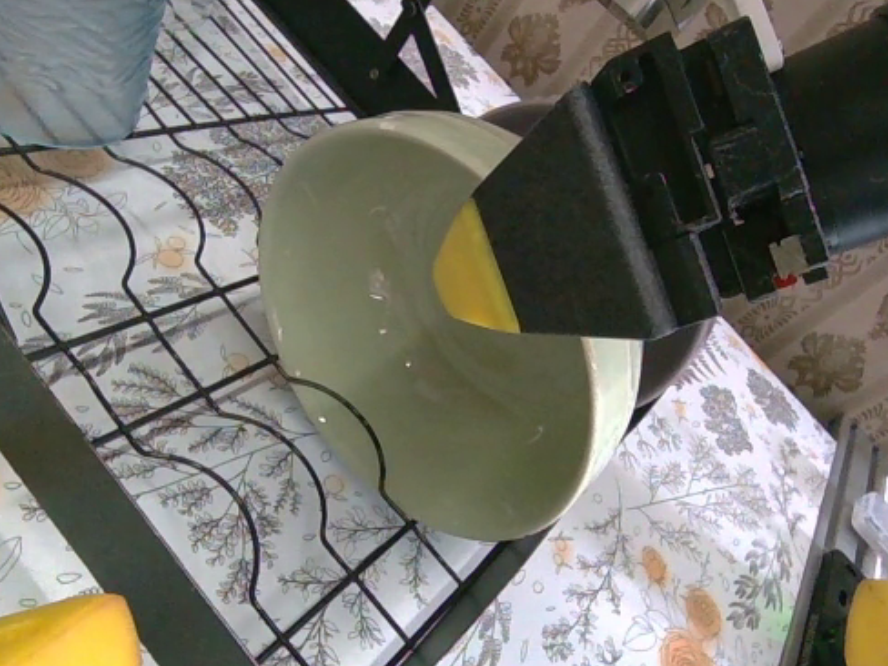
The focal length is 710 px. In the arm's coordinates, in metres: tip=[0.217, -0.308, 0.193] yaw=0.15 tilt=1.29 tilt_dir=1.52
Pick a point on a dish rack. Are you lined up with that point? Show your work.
Dish rack: at (60, 344)
Going straight down, the gripper lands: below the image
Gap right in the image ≈ -0.082 m
Gap up in the image ≈ 0.153 m
Image right, in the arm's axes = (cos(yaw), sin(yaw)) = (cos(0.15), sin(0.15)) = (0.989, 0.149)
Image up, in the arm's axes = (-sin(yaw), cos(yaw)) = (-0.149, 0.989)
Move = gap right * image right + gap up * image up = -0.082 * (0.989, 0.149) + 0.153 * (-0.149, 0.989) = (-0.104, 0.139) m
Goal = tip + move = (0.217, -0.308) + (-0.104, 0.139) = (0.113, -0.169) m
Distance to move = sqrt((-0.104)^2 + 0.139^2) = 0.174 m
Lined up (within 0.02 m)? 0.174 >= 0.02, so no
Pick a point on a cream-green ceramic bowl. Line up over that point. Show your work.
Cream-green ceramic bowl: at (494, 424)
Going straight down, the gripper lands: below the image
Gap right in the image ≈ 0.075 m
Gap up in the image ≈ 0.138 m
Image right, in the arm's axes = (cos(yaw), sin(yaw)) = (cos(0.15), sin(0.15)) = (0.989, 0.149)
Image up, in the arm's axes = (-sin(yaw), cos(yaw)) = (-0.149, 0.989)
Move = gap right * image right + gap up * image up = 0.075 * (0.989, 0.149) + 0.138 * (-0.149, 0.989) = (0.054, 0.148) m
Goal = tip + move = (0.217, -0.308) + (0.054, 0.148) = (0.271, -0.160) m
Distance to move = sqrt(0.054^2 + 0.148^2) = 0.158 m
Lined up to begin with (within 0.02 m)? 0.158 >= 0.02, so no
